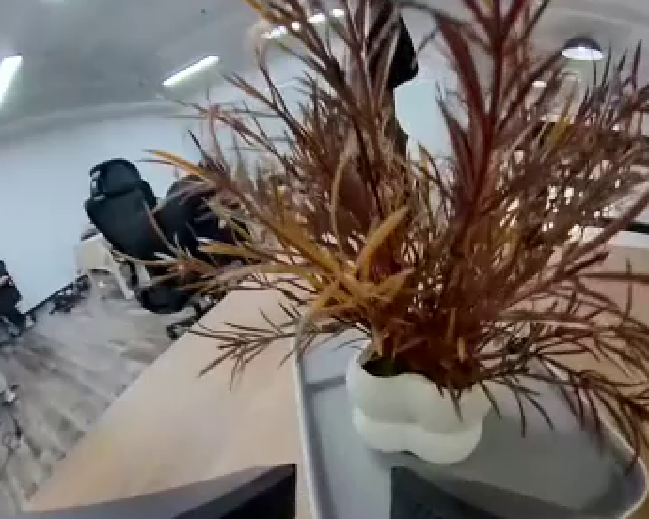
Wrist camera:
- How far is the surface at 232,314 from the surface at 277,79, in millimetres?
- Best guess: 5208 mm.
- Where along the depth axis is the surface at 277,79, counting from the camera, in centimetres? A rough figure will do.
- About 459 cm from the camera.
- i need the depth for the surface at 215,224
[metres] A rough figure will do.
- Depth: 1.58 m.
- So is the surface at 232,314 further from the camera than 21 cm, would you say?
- Yes
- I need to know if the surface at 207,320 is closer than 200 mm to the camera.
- No
